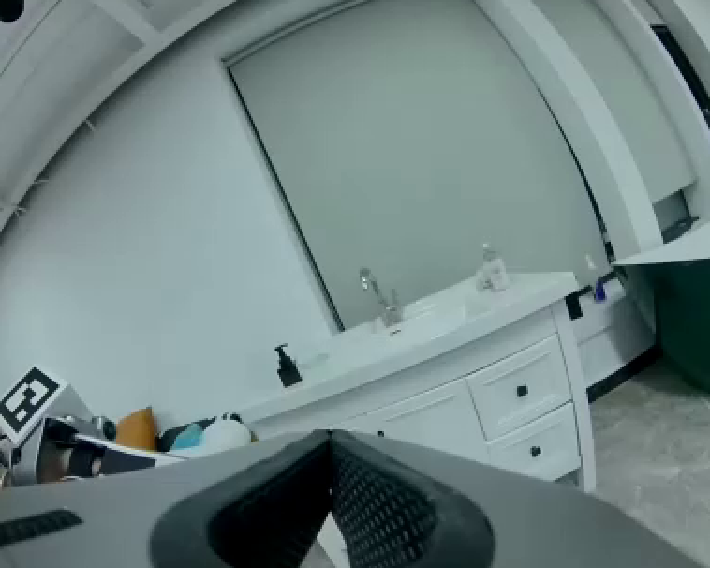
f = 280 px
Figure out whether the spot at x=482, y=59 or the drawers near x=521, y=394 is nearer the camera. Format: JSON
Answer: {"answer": "drawers near x=521, y=394"}
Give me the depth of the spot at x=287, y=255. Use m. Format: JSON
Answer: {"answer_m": 1.24}
